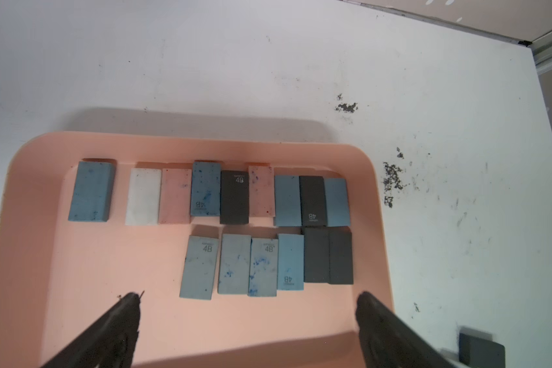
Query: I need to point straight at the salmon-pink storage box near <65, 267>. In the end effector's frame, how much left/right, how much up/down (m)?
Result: Left by 0.14 metres / down by 0.04 metres.
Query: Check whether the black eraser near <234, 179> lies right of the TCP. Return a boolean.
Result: False
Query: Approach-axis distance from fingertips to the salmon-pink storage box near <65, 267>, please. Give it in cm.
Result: 6 centimetres.
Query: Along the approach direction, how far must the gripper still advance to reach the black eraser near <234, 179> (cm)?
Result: 11 centimetres.
